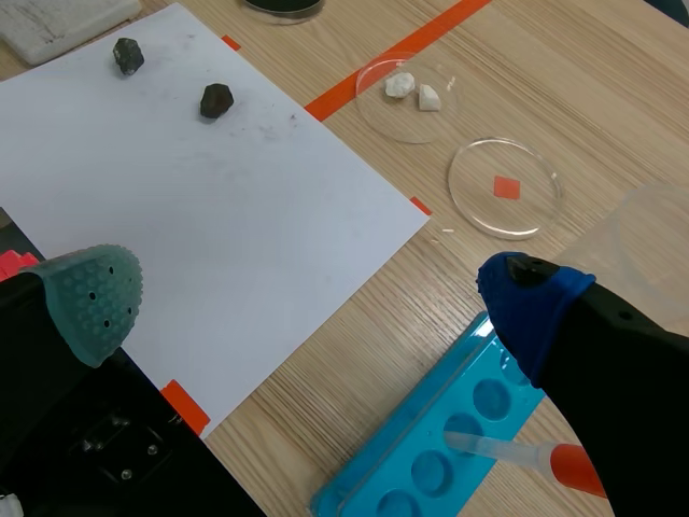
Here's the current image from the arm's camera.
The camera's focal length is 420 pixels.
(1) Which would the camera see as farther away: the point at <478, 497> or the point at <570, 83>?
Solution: Depth comparison of the point at <478, 497> and the point at <570, 83>: the farther is the point at <570, 83>.
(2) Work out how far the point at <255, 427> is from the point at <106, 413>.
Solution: The vector from the point at <255, 427> to the point at <106, 413> has a length of 8.2 centimeters.
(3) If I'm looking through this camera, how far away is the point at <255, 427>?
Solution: From where the picture was taken, the point at <255, 427> is about 24.5 centimeters away.
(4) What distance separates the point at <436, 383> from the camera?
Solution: Measured from the camera, the point at <436, 383> is 25.6 centimeters away.
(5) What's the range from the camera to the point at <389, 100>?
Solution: From the viewpoint of this photo, the point at <389, 100> is 35.1 centimeters away.
